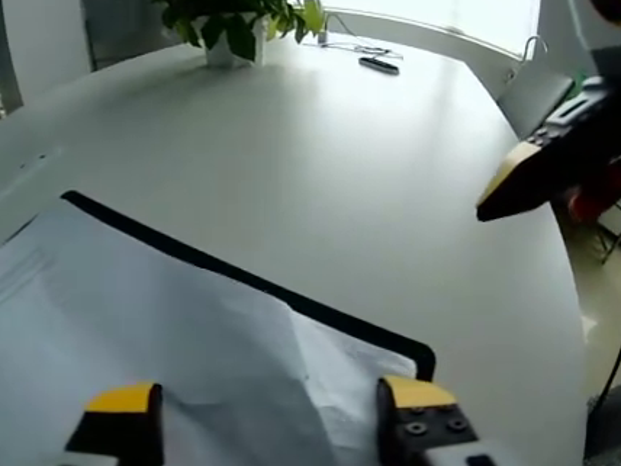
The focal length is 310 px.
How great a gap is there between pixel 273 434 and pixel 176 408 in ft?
0.137

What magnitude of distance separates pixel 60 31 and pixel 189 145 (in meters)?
2.735

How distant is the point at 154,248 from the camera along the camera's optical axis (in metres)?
0.173

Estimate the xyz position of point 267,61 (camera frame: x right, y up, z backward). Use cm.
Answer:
(-9.0, 41.1, -64.6)

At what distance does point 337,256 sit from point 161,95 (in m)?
0.437

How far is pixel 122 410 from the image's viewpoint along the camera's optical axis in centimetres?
7.1

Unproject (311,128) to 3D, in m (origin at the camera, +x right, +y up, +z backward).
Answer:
(0.003, 0.119, -0.335)

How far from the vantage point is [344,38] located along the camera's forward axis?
1213 millimetres

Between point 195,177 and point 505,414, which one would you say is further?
point 195,177

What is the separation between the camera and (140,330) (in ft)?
0.420

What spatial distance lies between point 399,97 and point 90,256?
50.1 centimetres

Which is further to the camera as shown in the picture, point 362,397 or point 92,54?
point 92,54

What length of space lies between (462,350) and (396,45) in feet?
5.050

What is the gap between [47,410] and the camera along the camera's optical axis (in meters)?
0.083

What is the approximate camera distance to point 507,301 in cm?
17.3

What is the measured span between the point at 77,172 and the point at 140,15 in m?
2.899

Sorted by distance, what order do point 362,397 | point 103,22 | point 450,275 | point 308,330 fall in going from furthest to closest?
point 103,22, point 450,275, point 308,330, point 362,397

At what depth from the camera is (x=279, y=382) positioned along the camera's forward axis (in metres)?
0.115

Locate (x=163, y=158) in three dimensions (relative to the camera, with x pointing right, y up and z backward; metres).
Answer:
(-0.142, 0.074, -0.269)

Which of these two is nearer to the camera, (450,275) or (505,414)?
(505,414)

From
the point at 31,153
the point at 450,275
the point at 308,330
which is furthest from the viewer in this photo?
the point at 31,153

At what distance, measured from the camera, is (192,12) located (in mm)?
459

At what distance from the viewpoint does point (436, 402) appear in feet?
0.281
